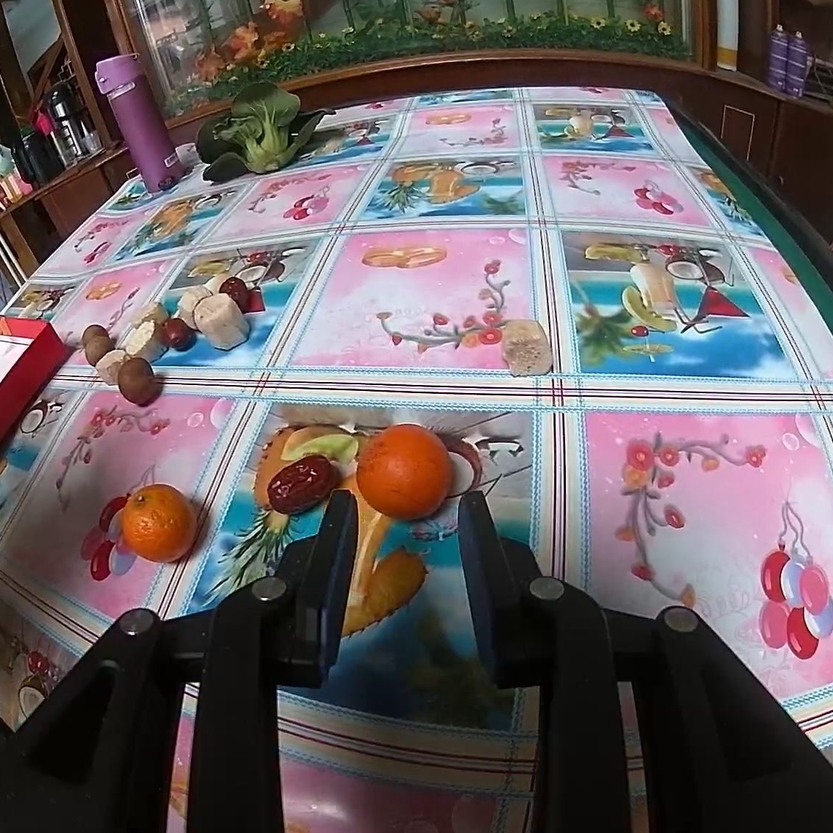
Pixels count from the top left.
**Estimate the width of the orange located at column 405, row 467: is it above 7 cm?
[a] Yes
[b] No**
[b] No

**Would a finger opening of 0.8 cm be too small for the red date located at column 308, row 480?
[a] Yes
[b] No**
[a] Yes

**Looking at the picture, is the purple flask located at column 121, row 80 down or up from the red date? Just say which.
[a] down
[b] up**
[b] up

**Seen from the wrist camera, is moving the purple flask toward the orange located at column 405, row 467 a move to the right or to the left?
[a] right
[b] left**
[a] right

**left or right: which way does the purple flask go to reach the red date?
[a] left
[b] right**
[b] right

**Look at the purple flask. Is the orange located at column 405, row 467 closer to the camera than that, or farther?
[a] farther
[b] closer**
[b] closer

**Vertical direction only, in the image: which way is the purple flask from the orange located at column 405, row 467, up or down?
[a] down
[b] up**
[b] up

